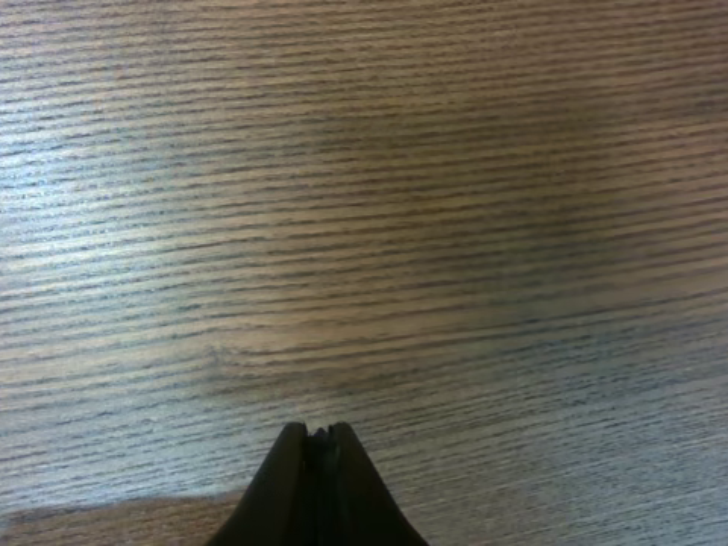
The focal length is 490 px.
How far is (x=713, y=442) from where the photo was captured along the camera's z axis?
13.9cm

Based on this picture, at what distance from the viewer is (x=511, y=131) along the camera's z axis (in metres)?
0.12

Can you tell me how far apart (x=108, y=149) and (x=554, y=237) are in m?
0.11

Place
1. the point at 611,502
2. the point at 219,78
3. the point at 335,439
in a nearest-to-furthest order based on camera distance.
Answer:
the point at 335,439 → the point at 219,78 → the point at 611,502

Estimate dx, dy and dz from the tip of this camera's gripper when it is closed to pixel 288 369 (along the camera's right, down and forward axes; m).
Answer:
(-0.010, -0.011, 0.023)

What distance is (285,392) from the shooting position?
11.8 cm

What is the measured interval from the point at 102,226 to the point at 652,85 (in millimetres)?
135

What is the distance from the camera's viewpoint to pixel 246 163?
0.11m

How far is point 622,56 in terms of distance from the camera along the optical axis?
4.84 inches

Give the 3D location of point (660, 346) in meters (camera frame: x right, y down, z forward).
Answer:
(0.077, 0.019, 0.133)

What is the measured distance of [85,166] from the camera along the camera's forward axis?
10.5 cm

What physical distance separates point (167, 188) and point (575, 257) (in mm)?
100

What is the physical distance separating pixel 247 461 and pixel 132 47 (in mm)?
99

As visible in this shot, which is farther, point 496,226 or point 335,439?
point 496,226

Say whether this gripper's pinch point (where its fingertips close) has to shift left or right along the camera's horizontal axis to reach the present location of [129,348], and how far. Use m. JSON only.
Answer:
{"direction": "left", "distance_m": 0.046}

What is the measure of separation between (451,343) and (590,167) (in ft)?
0.18

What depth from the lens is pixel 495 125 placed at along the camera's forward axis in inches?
4.69

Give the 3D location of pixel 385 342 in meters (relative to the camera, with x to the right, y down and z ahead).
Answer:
(0.005, 0.017, 0.121)

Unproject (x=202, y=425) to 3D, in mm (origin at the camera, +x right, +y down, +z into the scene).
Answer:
(-39, 37, 116)

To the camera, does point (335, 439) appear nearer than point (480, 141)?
Yes

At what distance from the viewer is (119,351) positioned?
0.362ft

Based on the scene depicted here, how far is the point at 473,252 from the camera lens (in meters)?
0.12

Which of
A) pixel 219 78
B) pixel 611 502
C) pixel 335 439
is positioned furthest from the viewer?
pixel 611 502

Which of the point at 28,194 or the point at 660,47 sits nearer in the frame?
the point at 28,194

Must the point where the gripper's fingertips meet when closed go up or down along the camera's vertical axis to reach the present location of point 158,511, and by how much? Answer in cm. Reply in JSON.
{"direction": "down", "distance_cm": 2.5}

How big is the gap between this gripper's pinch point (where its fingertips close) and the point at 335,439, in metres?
0.01

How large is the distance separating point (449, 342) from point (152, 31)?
0.325 ft
